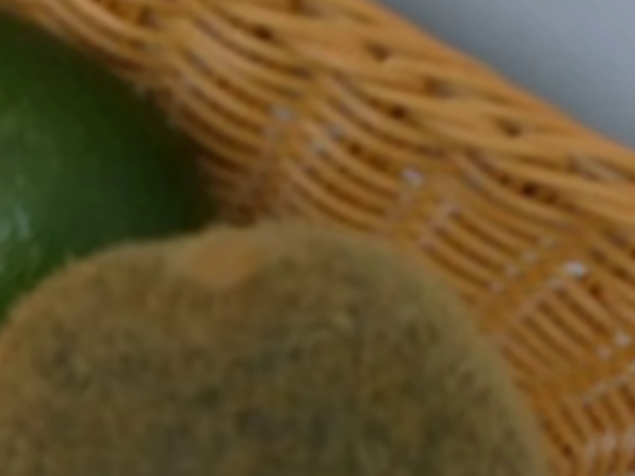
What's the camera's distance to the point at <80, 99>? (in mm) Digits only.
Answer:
165
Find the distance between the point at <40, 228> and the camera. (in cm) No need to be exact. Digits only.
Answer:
16
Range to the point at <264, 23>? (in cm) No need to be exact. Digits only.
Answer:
17
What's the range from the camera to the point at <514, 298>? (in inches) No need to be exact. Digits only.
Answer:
8
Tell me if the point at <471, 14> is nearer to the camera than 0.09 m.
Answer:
no
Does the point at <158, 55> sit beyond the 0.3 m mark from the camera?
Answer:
no
